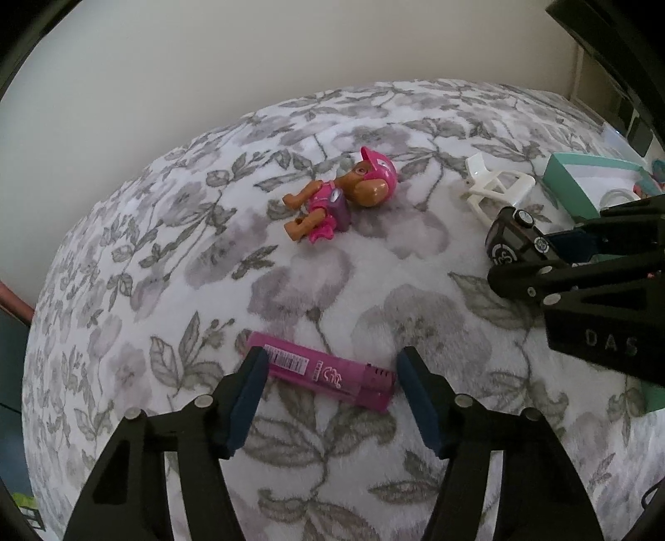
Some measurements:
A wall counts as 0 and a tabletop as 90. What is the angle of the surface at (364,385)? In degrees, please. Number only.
74
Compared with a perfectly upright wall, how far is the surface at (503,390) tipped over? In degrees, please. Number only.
90
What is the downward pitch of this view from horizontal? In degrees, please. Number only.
57
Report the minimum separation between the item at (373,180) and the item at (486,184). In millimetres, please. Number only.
50
